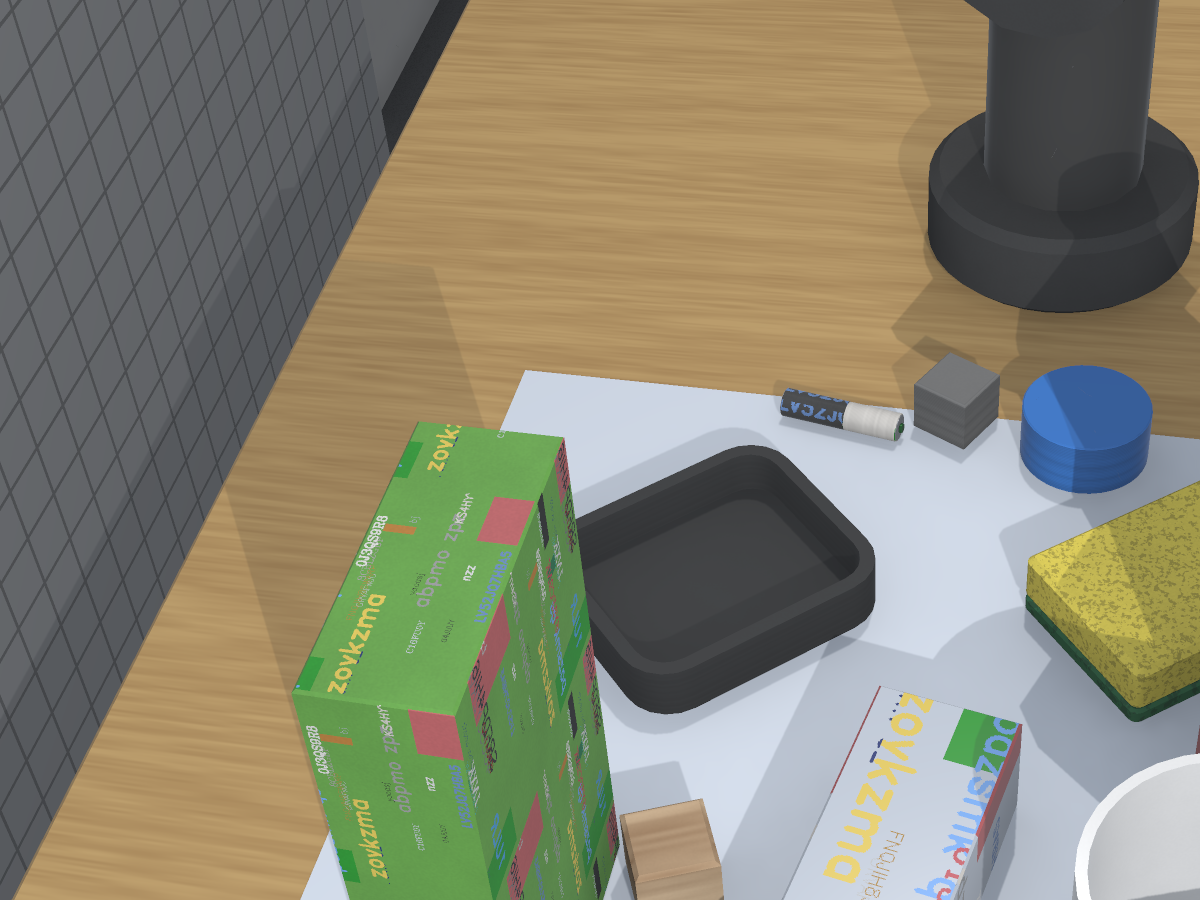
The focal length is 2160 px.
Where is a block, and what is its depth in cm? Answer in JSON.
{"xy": [672, 853], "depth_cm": 62.2}
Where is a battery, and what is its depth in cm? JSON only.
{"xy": [842, 414], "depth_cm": 77.7}
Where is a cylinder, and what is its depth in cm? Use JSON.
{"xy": [1085, 429], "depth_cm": 74.2}
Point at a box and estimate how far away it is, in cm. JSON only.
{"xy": [464, 684], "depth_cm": 48.4}
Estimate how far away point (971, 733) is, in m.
0.627
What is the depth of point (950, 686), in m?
0.691
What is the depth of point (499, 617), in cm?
50.4
